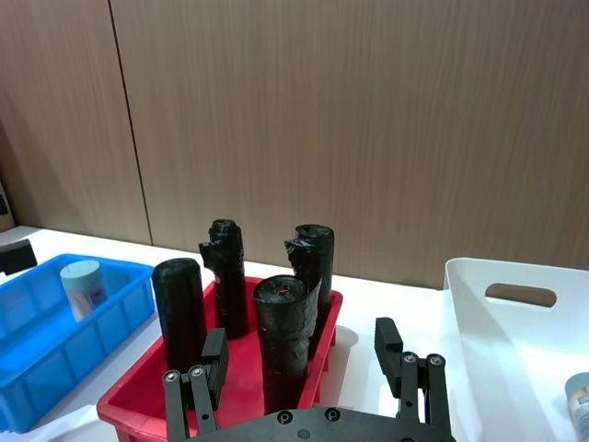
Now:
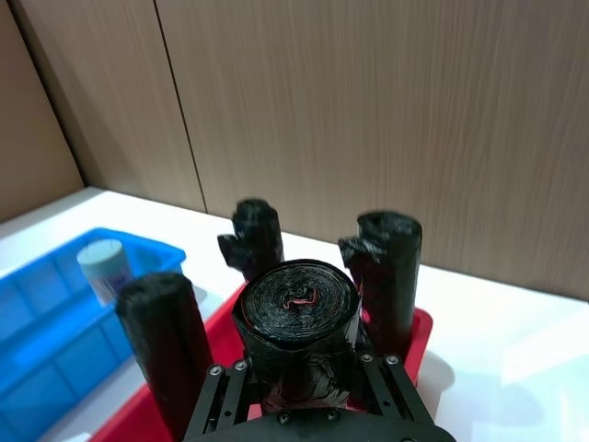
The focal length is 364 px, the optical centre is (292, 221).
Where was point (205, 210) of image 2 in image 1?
[151, 243]
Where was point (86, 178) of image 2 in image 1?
[17, 217]
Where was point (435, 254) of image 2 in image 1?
[341, 265]
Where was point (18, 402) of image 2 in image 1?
[38, 379]
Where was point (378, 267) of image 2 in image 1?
[309, 256]
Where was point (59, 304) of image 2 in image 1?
[27, 321]
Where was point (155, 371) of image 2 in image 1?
[171, 326]
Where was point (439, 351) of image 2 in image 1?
[346, 324]
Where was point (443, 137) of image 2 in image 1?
[342, 182]
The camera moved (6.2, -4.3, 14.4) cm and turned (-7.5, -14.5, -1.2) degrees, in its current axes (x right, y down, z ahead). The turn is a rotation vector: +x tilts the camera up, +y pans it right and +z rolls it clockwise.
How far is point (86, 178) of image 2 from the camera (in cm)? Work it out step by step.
Same point in image 1: (17, 217)
Lens distortion: small
With the camera's turn undone = (17, 217) rotated by (7.5, 14.5, 1.2) degrees = (139, 168)
Disparity in x = 139 - 86 = 53 px
Pixels from centre = 139 - 292 = -153 px
Depth = (focal length * move right - pixels from centre * move ahead) / disparity = (364 * 6.2 - (-153) * 14.4) / 53 = (2256.8 - (-2203.2)) / 53 = 4460 / 53 = 84.2 cm
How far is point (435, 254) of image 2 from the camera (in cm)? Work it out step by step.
Same point in image 1: (341, 265)
Lens distortion: small
With the camera's turn undone = (341, 265) rotated by (7.5, 14.5, 1.2) degrees = (439, 220)
Disparity in y = 220 - 254 = -34 px
Pixels from centre = 220 - 221 = -1 px
Depth = (focal length * move down - pixels from centre * move ahead) / disparity = (364 * (-4.3) - (-1) * 14.4) / (-34) = (-1565.2 - (-14.4)) / (-34) = -1550.8 / (-34) = 45.6 cm
